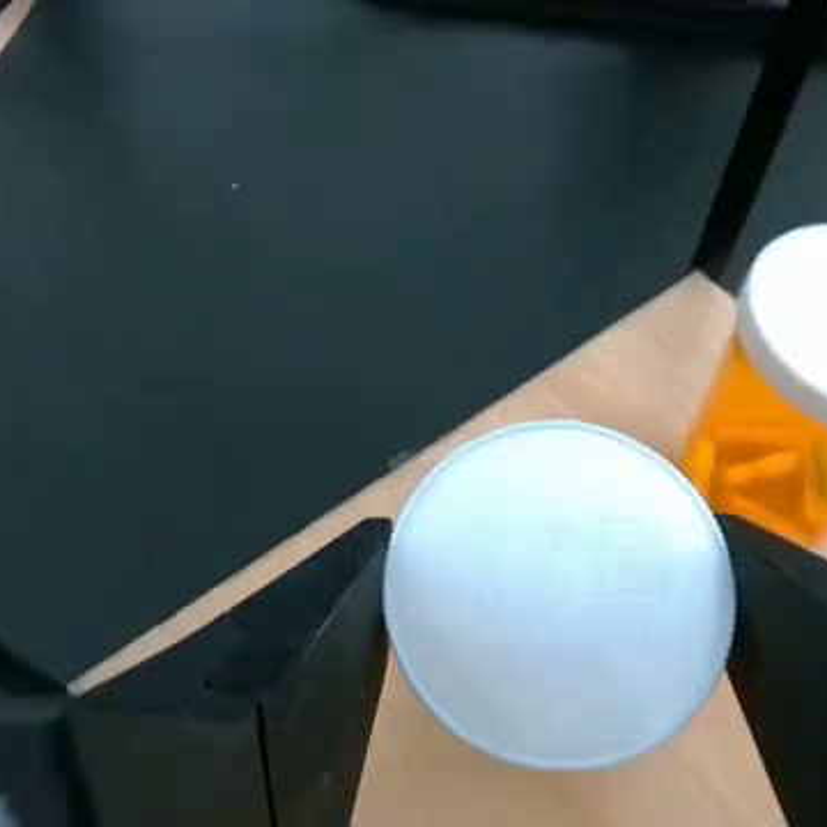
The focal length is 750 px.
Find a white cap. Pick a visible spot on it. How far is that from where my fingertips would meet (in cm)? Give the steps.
Where the fingertips would meet: pixel (548, 543), depth ≈ 10.9 cm
White cap: pixel (559, 593), depth ≈ 9.3 cm
Ahead = object depth − fingertip depth = 9.3 − 10.9 = -1.6 cm
Right of the fingertips ≈ 0.0 cm
Down from the fingertips ≈ 0.4 cm
Distance = √(ahead² + right² + down²) = √((-1.6)² + 0.0² + 0.4²) = 1.6 cm
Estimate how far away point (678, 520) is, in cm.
9.7
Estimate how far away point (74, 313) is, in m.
0.267
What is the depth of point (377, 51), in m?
0.364
